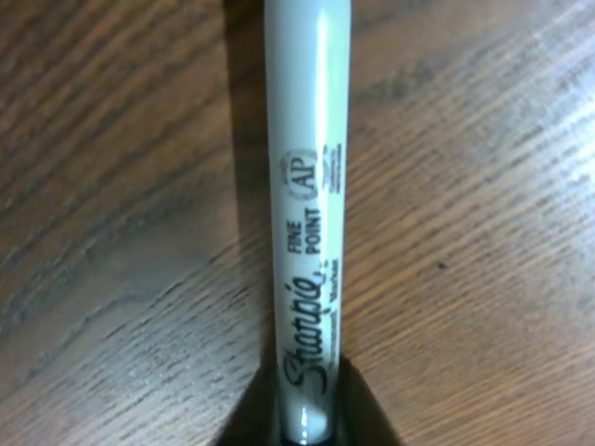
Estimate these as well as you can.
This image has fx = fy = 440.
Hey, which is nearer the camera, the spot at pixel (263, 165) or the spot at pixel (8, 420)?
The spot at pixel (263, 165)
Hey, which is nearer the camera, the marker at (307, 215) or the spot at pixel (457, 375)?
The marker at (307, 215)
Range to the spot at pixel (492, 253)?
80 mm
If you measured straight from the marker at (307, 215) to the spot at pixel (66, 134) with a ruler, what would you get?
40 mm
depth of the spot at pixel (446, 253)
80 mm
